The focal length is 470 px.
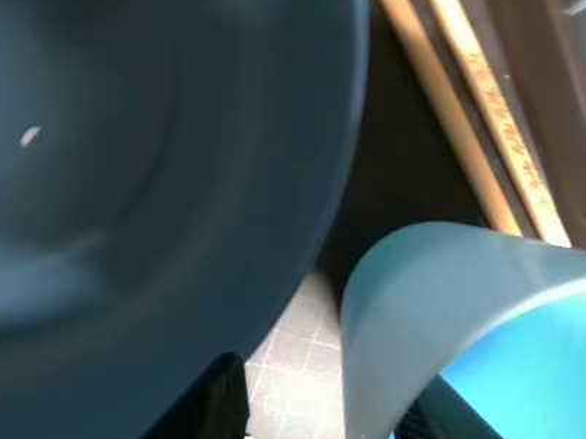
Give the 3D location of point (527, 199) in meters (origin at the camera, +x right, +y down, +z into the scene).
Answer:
(0.075, -0.007, 0.147)

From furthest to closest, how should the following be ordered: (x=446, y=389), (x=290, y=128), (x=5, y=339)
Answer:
(x=5, y=339) > (x=290, y=128) > (x=446, y=389)

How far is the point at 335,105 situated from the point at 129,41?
0.220 ft

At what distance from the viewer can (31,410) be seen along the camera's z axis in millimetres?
115

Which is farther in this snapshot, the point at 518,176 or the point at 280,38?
the point at 518,176

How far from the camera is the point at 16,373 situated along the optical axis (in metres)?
0.124

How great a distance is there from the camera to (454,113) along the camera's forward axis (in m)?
0.140

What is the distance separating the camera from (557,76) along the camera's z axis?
0.135 metres

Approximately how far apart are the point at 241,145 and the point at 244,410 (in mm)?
64

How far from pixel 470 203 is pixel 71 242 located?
120 mm

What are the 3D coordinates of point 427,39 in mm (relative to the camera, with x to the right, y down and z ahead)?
(40, -53, 135)

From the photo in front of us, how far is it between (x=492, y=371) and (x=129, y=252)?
109 millimetres

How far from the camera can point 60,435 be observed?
4.22 inches

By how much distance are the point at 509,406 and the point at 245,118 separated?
4.13 inches

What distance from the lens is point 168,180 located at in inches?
5.37

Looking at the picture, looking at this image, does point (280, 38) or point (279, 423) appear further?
point (279, 423)

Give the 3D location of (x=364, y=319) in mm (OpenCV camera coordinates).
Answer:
(17, 24, 113)

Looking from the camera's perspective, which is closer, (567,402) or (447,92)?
(567,402)

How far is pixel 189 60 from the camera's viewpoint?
13.1 centimetres

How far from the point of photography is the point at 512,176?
5.70 inches

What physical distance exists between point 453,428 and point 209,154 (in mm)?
95

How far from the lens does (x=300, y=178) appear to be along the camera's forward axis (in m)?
0.105

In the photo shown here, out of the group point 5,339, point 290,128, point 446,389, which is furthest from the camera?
point 5,339
